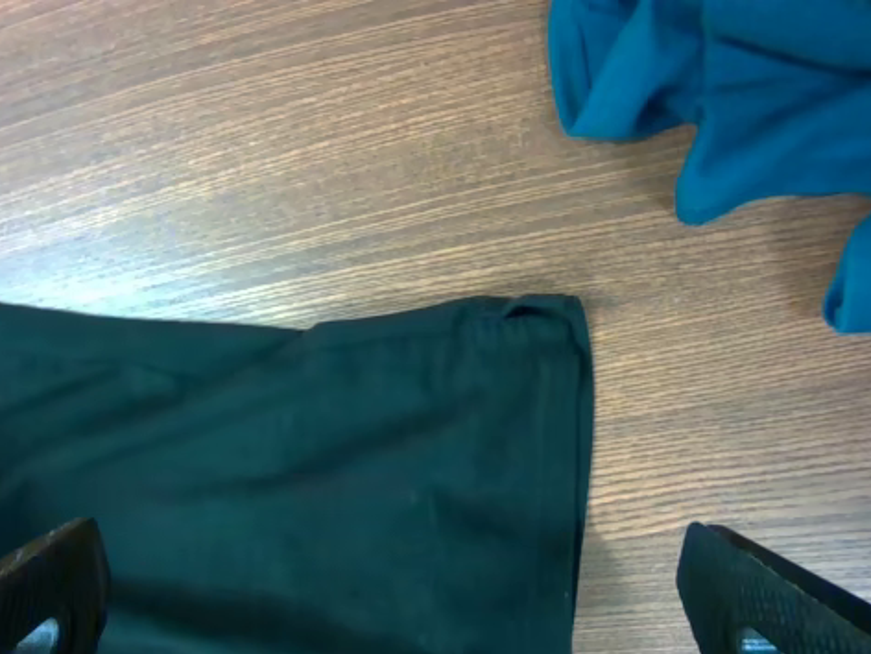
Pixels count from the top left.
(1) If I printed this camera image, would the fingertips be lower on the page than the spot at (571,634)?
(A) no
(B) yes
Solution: A
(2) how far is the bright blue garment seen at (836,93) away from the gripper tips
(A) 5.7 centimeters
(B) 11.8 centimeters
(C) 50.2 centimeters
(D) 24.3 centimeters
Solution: D
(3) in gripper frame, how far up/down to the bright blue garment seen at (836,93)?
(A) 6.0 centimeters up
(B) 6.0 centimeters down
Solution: A
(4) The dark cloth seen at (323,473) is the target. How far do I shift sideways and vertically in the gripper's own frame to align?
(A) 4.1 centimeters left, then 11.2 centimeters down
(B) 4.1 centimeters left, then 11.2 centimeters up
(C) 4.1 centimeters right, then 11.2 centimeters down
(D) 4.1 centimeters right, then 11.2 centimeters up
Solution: A
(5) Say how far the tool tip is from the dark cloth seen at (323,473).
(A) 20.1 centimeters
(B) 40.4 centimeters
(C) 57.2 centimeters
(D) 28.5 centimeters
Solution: A
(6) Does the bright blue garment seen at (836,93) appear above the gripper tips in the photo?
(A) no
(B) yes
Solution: B
